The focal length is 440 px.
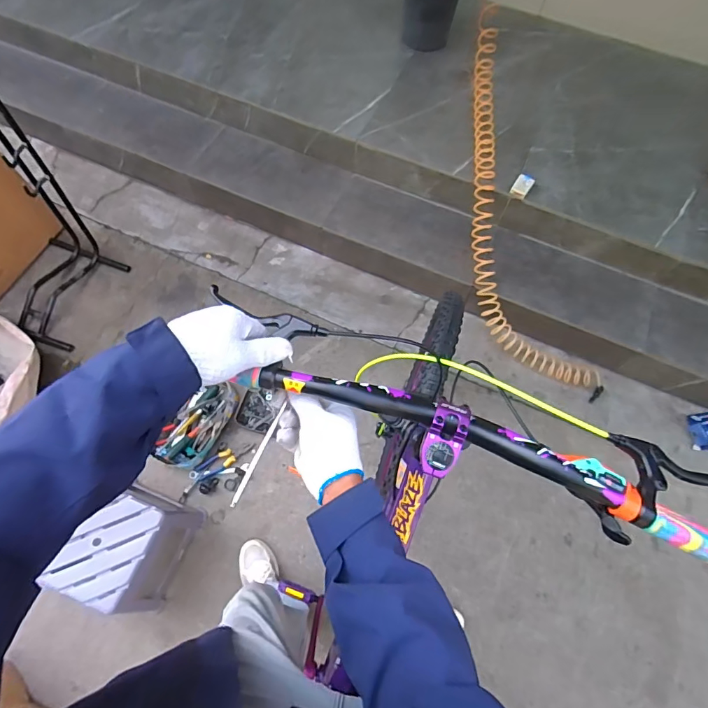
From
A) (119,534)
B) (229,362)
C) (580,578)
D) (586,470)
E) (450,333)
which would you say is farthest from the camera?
(580,578)

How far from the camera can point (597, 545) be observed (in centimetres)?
127.2

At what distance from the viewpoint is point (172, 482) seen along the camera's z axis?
1372mm

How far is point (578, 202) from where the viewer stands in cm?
148.5

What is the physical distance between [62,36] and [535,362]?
2181 mm

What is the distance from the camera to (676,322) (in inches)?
55.44

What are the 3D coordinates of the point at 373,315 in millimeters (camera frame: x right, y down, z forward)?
(70, -142, 1589)

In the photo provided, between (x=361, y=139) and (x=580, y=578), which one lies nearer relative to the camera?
(x=580, y=578)

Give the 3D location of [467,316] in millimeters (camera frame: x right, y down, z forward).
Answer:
(420, -138, 1609)

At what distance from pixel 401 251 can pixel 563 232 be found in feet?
1.845

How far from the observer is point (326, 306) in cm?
158.9

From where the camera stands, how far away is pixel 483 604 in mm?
1224

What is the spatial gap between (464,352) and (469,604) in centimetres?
79.7

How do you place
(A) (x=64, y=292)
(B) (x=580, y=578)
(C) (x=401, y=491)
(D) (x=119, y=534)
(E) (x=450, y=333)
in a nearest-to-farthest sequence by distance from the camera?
1. (C) (x=401, y=491)
2. (E) (x=450, y=333)
3. (D) (x=119, y=534)
4. (B) (x=580, y=578)
5. (A) (x=64, y=292)

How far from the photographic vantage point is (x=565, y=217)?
4.804ft

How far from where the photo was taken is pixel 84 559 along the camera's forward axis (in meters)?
1.039

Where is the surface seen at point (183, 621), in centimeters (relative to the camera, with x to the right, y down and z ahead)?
(-46.6, 73.1, 119.0)

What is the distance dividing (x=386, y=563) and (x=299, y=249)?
1422 mm

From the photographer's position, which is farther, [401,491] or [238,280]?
[238,280]

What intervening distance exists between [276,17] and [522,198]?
1.218 meters

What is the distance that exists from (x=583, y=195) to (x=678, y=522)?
4.503 feet

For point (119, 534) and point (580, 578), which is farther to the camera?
point (580, 578)

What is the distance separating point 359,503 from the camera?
1.484ft
